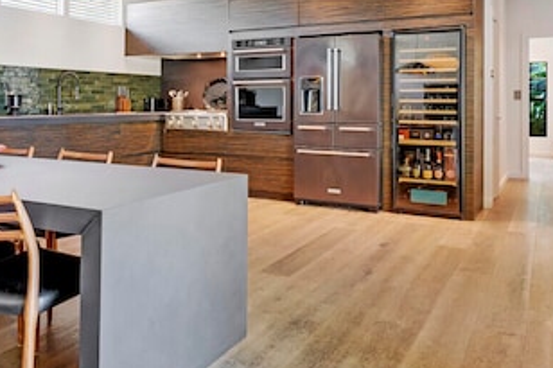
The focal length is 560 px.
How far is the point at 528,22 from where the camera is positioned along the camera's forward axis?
7.94m

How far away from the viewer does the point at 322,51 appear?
18.9 feet

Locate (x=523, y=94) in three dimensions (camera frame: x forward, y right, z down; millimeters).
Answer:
(8243, 3645, -1345)

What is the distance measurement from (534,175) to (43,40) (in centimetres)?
733

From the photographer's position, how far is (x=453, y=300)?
10.5 feet

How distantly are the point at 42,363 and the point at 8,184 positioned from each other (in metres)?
0.77

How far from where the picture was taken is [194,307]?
225 cm

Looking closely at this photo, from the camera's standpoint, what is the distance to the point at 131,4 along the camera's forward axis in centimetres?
702

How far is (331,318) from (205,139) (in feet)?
13.6

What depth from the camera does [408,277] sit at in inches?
143

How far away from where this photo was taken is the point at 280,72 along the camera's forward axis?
6.10 m

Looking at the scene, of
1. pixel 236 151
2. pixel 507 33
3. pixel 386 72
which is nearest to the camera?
pixel 386 72

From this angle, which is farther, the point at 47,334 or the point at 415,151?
the point at 415,151

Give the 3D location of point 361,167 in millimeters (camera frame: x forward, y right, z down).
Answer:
(5735, 871, -178)

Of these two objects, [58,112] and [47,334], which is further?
[58,112]

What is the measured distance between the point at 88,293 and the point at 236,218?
85cm

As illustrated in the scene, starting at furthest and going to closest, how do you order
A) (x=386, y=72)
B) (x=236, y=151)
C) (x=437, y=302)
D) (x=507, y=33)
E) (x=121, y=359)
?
1. (x=507, y=33)
2. (x=236, y=151)
3. (x=386, y=72)
4. (x=437, y=302)
5. (x=121, y=359)

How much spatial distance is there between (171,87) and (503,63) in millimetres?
4690

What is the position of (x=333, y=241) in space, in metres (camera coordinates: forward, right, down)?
(4.54, 0.45, 0.45)

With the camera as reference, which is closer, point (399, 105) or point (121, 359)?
point (121, 359)

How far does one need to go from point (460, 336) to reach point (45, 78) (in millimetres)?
5122

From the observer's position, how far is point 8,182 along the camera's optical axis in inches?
93.1

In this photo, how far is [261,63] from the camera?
6.26m
